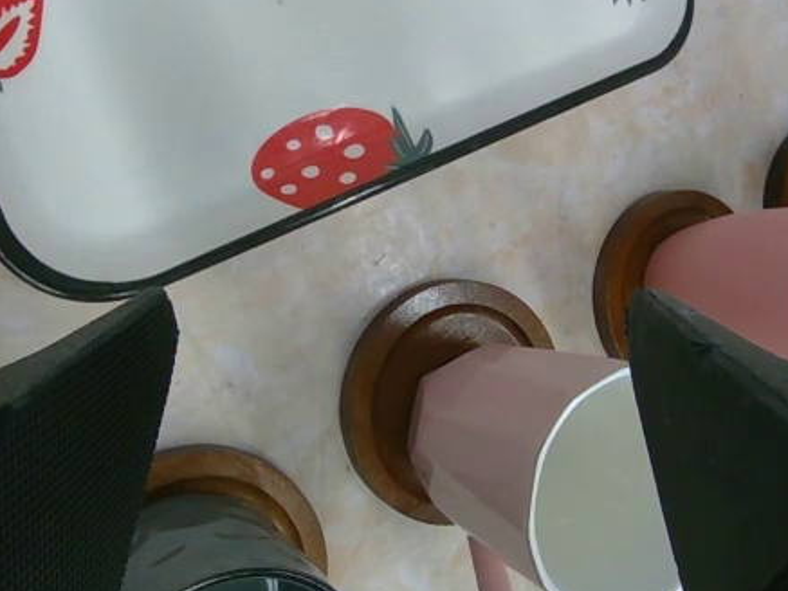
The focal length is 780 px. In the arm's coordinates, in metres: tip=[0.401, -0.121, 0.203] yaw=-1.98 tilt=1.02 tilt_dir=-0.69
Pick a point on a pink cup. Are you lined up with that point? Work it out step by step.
Pink cup: pixel (529, 447)
Spot straight below the gripper: (215, 294)
Offset right in the picture: about 0.076 m
Offset up in the picture: about -0.045 m
Picture right, in the arm's axes = (cos(yaw), sin(yaw)) = (cos(-1.98), sin(-1.98)) = (-0.398, -0.917)
Picture up, in the arm's axes = (-sin(yaw), cos(yaw)) = (0.917, -0.398)
Move = offset right * picture right + offset up * picture up = 0.076 * (-0.398, -0.917) + (-0.045) * (0.917, -0.398) = (-0.072, -0.052) m
Target = tip + move = (0.401, -0.121) + (-0.072, -0.052) = (0.329, -0.173) m
Length of the move = sqrt((-0.072)^2 + (-0.052)^2) = 0.089 m
Lined up (within 0.02 m)? 0.089 >= 0.02, so no
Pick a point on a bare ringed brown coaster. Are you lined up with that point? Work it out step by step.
Bare ringed brown coaster: pixel (226, 471)
Spot straight below the gripper: (215, 294)
Offset right in the picture: about 0.005 m
Offset up in the picture: about -0.069 m
Picture right, in the arm's axes = (cos(yaw), sin(yaw)) = (cos(-1.98), sin(-1.98)) = (-0.398, -0.917)
Picture up, in the arm's axes = (-sin(yaw), cos(yaw)) = (0.917, -0.398)
Move = offset right * picture right + offset up * picture up = 0.005 * (-0.398, -0.917) + (-0.069) * (0.917, -0.398) = (-0.065, 0.023) m
Target = tip + move = (0.401, -0.121) + (-0.065, 0.023) = (0.336, -0.098) m
Length of the move = sqrt((-0.065)^2 + 0.023^2) = 0.069 m
Lined up (within 0.02 m)? 0.069 >= 0.02, so no
